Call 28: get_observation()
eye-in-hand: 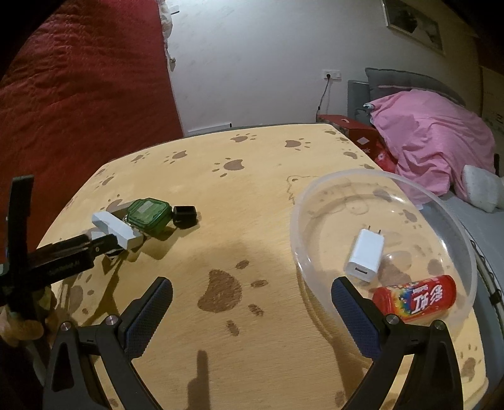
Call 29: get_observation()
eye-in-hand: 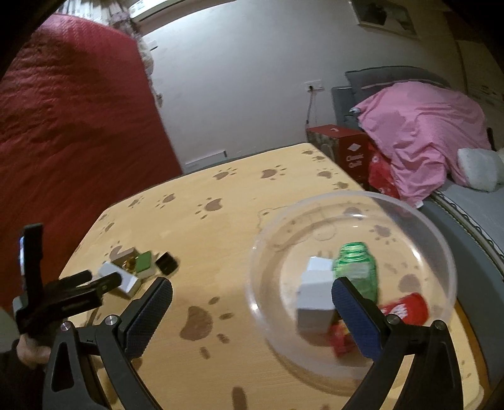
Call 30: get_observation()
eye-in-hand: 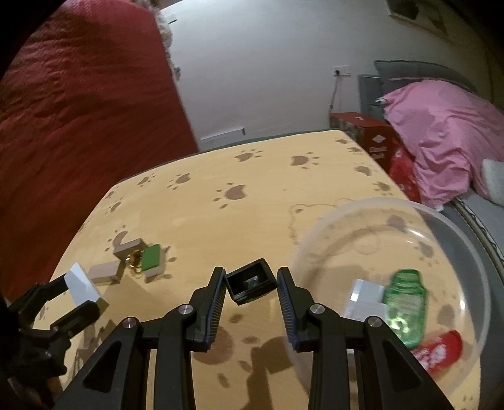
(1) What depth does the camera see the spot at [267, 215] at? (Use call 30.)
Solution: The scene depth at the spot at [267, 215] is 268 millimetres.
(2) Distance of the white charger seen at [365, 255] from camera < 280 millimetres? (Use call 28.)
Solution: Yes.
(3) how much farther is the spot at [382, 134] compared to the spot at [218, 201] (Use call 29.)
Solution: Subtracting the depth of the spot at [218, 201] from that of the spot at [382, 134] gives 622 millimetres.
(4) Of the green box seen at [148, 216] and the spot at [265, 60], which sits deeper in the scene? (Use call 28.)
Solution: Of the green box seen at [148, 216] and the spot at [265, 60], the one farther from the camera is the spot at [265, 60].
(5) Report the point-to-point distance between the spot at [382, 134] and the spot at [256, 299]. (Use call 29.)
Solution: Going straight from the spot at [382, 134] to the spot at [256, 299] covers 1376 millimetres.
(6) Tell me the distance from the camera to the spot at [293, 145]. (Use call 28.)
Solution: The depth of the spot at [293, 145] is 381 millimetres.
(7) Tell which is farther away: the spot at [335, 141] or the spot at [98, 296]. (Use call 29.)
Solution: Of the two, the spot at [335, 141] and the spot at [98, 296], the farther is the spot at [335, 141].
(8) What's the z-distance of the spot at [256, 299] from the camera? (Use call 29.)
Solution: The estimated depth of the spot at [256, 299] from the camera is 167 millimetres.
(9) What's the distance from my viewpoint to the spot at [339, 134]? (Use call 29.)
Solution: The camera sees the spot at [339, 134] at a depth of 1214 millimetres.
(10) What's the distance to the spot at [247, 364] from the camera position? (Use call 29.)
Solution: The distance between the lens and the spot at [247, 364] is 143 millimetres.
